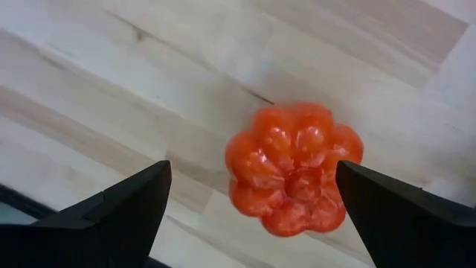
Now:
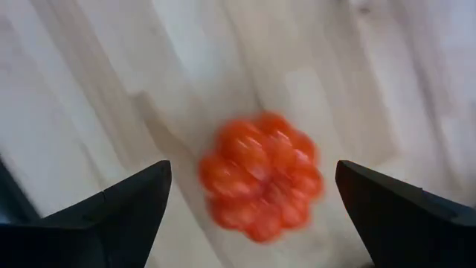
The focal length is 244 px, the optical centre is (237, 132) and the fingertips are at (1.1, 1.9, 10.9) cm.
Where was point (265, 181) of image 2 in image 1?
[292, 173]
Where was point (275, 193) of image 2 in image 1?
[302, 188]
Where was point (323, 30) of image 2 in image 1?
out of view
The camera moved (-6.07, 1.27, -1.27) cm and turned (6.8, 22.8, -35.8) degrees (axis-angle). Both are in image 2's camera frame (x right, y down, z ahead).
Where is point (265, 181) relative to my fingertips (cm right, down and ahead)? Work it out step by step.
Same point in image 1: (292, 173)
Lens distortion: small
Corrected for the turn = (292, 173) rotated by (-6.8, -22.8, 35.8) degrees = (155, 198)
Parallax in x = 155 - 265 = -110 px
Pixels from centre = 155 - 237 = -82 px
Depth = (focal length * move right - pixels from centre * move ahead) / parallax = (244 * (-6.07) - (-82) * (-1.27)) / (-110) = (-1481.08 - 104.14) / (-110) = -1585.22 / (-110) = 14.4 cm
Right of the camera = (x - centre x) * depth / focal length = (265 - 237) * 14.4 / 244 = 1.7 cm
Down from the camera = (y - centre y) * depth / focal length = (181 - 132) * 14.4 / 244 = 2.9 cm
Offset = (right, down, depth) - fingertips = (1.7, 2.9, 14.4) - (1.1, 1.9, 10.9) = (0.6, 1.0, 3.5) cm
Is that point where the fingertips would close? no
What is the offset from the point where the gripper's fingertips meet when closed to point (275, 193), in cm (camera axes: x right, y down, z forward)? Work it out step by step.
Same point in image 1: (302, 188)
Lens distortion: small
Corrected for the turn = (302, 188) rotated by (-6.8, -22.8, 35.8) degrees = (154, 217)
Parallax in x = 154 - 275 = -121 px
Pixels from centre = 154 - 237 = -83 px
Depth = (focal length * move right - pixels from centre * move ahead) / parallax = (244 * (-6.07) - (-83) * (-1.27)) / (-121) = (-1481.08 - 105.41) / (-121) = -1586.49 / (-121) = 13.1 cm
Right of the camera = (x - centre x) * depth / focal length = (275 - 237) * 13.1 / 244 = 2.0 cm
Down from the camera = (y - centre y) * depth / focal length = (193 - 132) * 13.1 / 244 = 3.3 cm
Offset = (right, down, depth) - fingertips = (2.0, 3.3, 13.1) - (1.1, 1.9, 10.9) = (0.9, 1.4, 2.2) cm
Is that point where the fingertips would close? no
